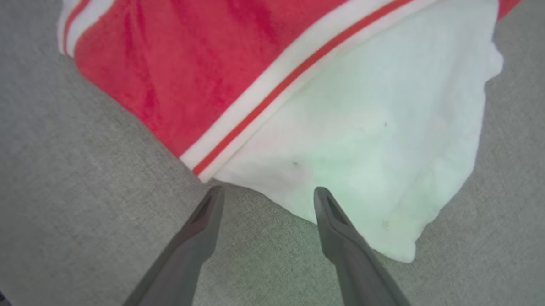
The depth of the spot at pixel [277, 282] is 13.7 centimetres.
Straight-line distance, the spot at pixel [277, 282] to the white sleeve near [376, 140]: 10.1 centimetres.
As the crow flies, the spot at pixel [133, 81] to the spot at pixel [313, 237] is 13.0 centimetres.
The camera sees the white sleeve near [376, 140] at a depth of 12.2 centimetres.
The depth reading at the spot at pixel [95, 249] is 11.7 centimetres.
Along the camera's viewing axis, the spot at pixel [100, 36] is 10.6 centimetres out.
